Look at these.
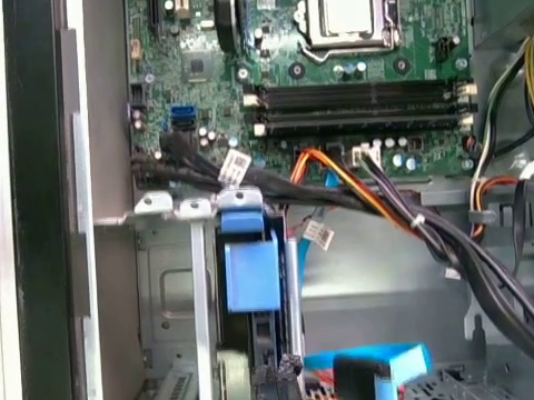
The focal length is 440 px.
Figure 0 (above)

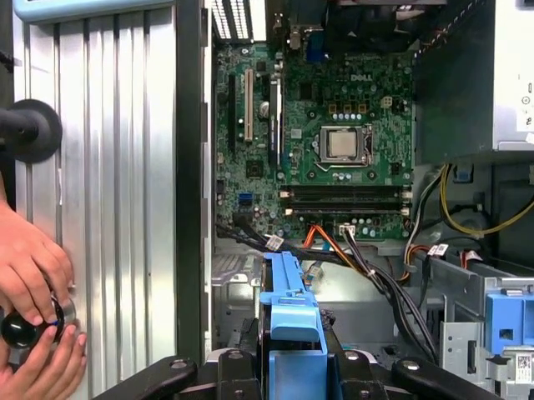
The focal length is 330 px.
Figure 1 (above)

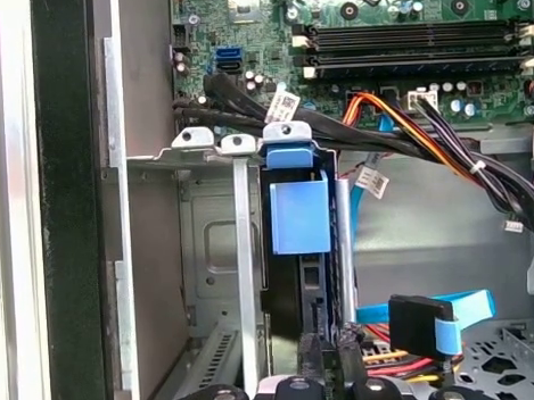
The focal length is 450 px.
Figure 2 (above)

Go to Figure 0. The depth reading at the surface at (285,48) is 0.32 meters.
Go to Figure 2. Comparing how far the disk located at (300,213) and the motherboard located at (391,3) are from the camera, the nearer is the disk.
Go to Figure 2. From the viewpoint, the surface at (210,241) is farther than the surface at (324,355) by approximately 0.17 meters.
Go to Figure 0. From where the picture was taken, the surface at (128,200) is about 0.30 meters away.
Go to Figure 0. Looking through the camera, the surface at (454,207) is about 0.33 meters away.
